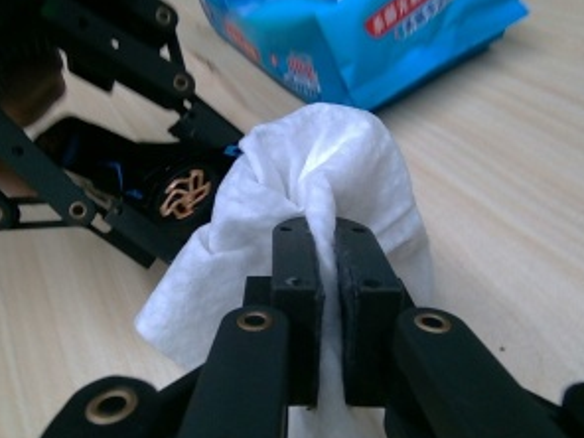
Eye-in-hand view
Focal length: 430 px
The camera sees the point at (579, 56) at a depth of 234 mm.
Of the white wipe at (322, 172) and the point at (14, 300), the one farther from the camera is the point at (14, 300).
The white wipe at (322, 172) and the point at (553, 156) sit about 145 mm from each other.
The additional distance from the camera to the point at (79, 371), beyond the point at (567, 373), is 39 mm.
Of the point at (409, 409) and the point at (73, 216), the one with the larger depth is the point at (73, 216).
